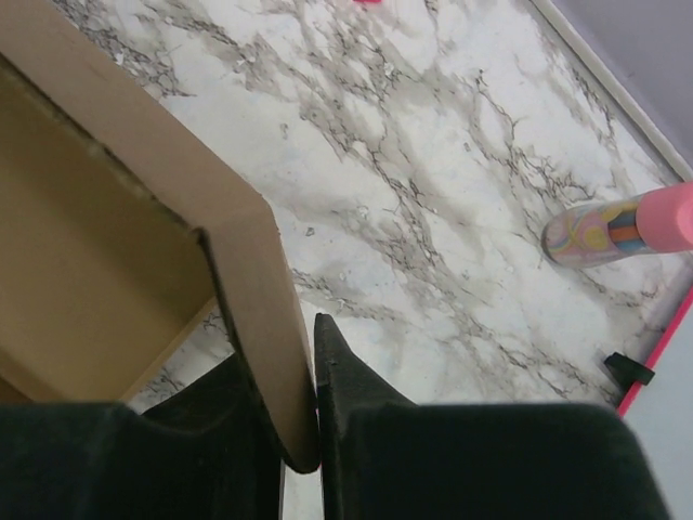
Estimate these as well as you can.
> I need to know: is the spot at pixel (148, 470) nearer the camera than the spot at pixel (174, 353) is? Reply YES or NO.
YES.
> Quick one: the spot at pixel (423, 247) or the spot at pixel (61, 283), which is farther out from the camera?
Looks like the spot at pixel (423, 247).
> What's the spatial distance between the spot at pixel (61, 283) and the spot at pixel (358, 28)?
Roughly 11.6 inches.
